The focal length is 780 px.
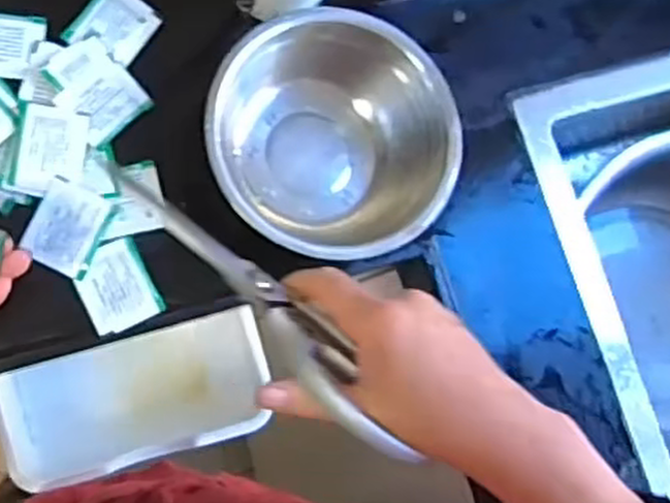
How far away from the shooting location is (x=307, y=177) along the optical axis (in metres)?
0.594

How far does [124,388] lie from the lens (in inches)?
24.96

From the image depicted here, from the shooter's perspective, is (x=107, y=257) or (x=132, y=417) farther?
(x=132, y=417)

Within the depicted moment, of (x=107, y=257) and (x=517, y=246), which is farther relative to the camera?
(x=517, y=246)

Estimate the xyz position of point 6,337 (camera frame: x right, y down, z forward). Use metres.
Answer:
(-0.224, 0.059, 0.496)

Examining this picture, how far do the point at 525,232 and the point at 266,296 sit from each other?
28.5 cm

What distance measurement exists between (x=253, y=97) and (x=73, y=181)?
0.139m

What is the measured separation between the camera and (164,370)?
662 mm

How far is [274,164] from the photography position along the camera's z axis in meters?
0.585

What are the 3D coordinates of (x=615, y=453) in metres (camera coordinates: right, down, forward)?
(0.194, 0.150, 0.638)

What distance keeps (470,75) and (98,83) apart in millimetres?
305

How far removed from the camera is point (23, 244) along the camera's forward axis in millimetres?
499

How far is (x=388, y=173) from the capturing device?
59.4 cm

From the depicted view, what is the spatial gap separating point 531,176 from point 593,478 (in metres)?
0.305

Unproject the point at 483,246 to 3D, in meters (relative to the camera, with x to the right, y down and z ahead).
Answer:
(0.102, -0.002, 0.631)

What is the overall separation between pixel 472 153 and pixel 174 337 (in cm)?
27.9

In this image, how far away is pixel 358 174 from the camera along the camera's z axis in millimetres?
604

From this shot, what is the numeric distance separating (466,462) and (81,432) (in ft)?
1.164

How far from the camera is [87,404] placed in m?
0.618

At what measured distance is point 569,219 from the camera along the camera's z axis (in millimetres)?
662
